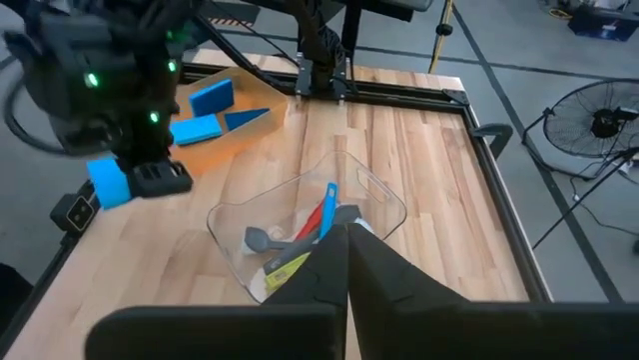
Would a right-to-left scan of this photo reach the blue brush located at x=329, y=208 before the blue sponge located at x=212, y=99?
A) yes
B) no
Answer:
A
Poking the blue sponge located at x=212, y=99 so it drifts toward the blue brush located at x=329, y=208: right or left side, as the camera sees it?
A) left
B) right
Answer:
A
Sliding a ruler held flat across the picture from its top edge downward, which of the blue sponge located at x=212, y=99 or the blue brush located at x=329, y=208 does the ruler reach first?
A) the blue sponge
B) the blue brush
Answer:
A
